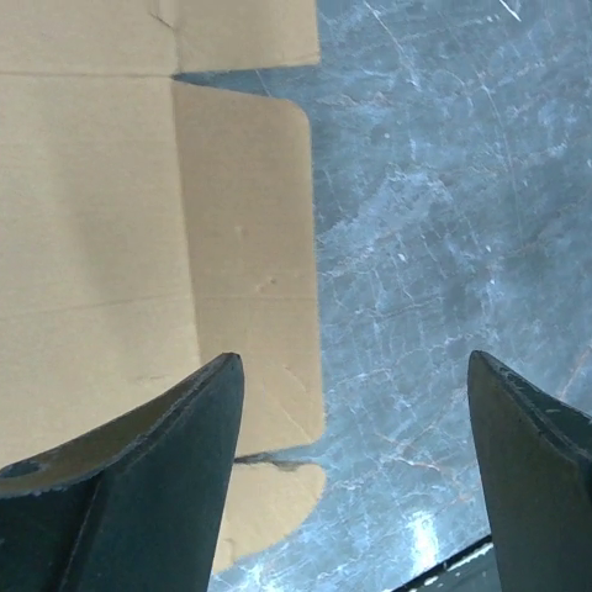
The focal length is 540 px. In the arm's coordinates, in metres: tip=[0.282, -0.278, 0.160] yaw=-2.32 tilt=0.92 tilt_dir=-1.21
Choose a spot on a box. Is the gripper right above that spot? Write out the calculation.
Box: at (69, 194)
Going straight down, the gripper lands at: (226, 317)
Gap right in the picture: about -0.064 m
Gap up in the picture: about 0.055 m
Picture right, in the arm's axes = (cos(yaw), sin(yaw)) = (cos(-2.32), sin(-2.32)) = (-0.681, -0.732)
Picture up, in the arm's axes = (-sin(yaw), cos(yaw)) = (0.732, -0.681)
Move = gap right * picture right + gap up * picture up = -0.064 * (-0.681, -0.732) + 0.055 * (0.732, -0.681) = (0.084, 0.009) m
New position = tip + move = (0.282, -0.278) + (0.084, 0.009) = (0.366, -0.269) m
Length of the move = sqrt(0.084^2 + 0.009^2) = 0.084 m
Lined up (within 0.02 m)? 0.084 >= 0.02, so no
